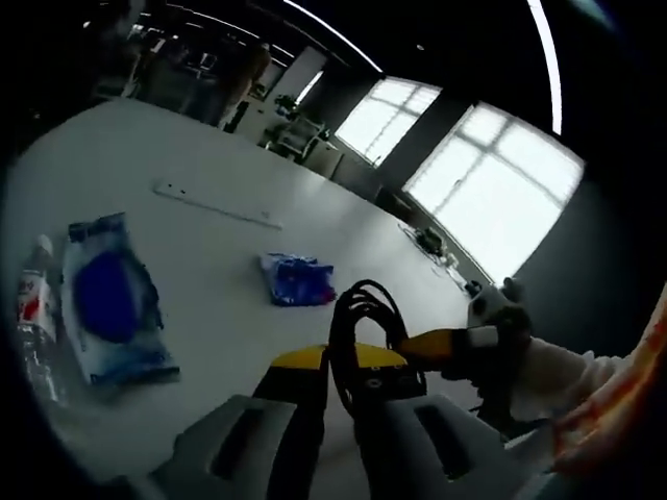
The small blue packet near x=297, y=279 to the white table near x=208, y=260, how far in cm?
14.9 centimetres
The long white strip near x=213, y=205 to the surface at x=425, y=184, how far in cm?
269.4 centimetres
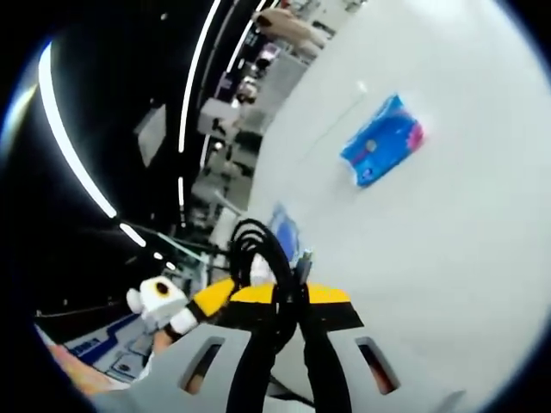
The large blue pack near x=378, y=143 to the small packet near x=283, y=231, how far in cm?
29.4 centimetres
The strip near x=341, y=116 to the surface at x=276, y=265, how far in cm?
36.3 centimetres
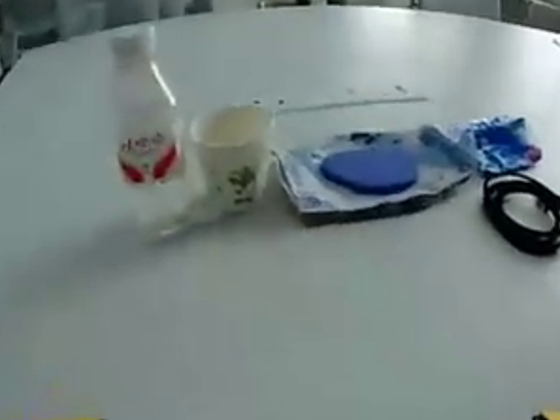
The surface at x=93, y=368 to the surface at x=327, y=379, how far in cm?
16.4 centimetres
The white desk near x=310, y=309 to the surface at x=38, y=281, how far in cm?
23.5 centimetres
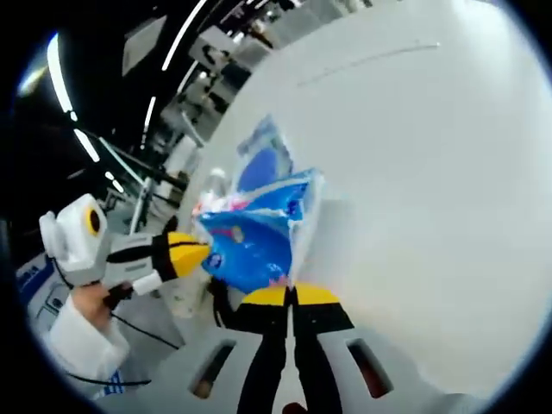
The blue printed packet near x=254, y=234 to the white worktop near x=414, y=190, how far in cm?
13.8 centimetres
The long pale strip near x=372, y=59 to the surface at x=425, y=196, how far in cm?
26.6 centimetres
